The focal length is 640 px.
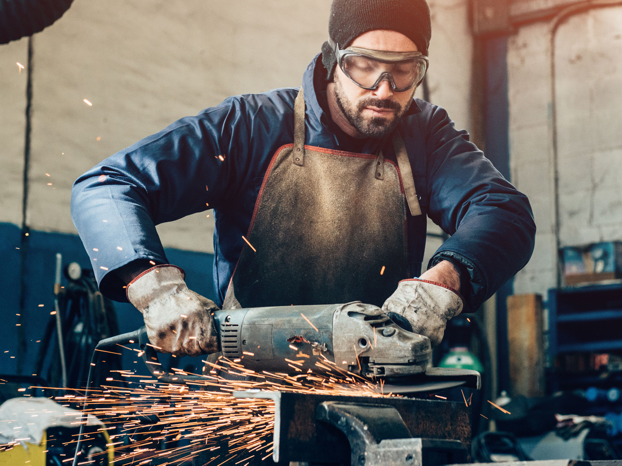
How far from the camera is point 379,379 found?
1.40 meters

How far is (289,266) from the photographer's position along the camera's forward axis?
6.27 feet

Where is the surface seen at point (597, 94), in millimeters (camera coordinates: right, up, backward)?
(2538, 1224, -5676)

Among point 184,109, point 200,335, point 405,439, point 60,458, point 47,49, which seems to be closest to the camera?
point 405,439

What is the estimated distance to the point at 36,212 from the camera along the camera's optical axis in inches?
130

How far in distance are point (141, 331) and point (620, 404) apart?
412 centimetres

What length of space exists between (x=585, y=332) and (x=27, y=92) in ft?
14.4

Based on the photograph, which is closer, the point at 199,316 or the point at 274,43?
the point at 199,316

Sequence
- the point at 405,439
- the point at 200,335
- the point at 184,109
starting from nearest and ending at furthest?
the point at 405,439 → the point at 200,335 → the point at 184,109

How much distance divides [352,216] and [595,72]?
4.64 m

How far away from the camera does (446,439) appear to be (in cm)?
123

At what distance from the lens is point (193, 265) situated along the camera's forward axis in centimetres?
397

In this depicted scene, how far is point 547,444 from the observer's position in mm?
3844

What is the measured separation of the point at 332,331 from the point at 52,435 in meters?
1.13

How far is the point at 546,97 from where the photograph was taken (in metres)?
5.93

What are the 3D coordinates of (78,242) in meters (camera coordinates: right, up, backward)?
(-1.26, -0.05, -3.48)

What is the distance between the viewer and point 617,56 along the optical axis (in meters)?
5.62

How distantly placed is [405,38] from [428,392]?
1.01m

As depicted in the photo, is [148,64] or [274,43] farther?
[274,43]

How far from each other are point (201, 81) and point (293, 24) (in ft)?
3.23

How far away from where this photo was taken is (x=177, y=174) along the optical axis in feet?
5.92

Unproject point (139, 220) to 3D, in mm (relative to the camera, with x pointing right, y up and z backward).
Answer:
(-439, 33, -1639)

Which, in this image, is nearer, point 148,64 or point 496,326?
point 148,64
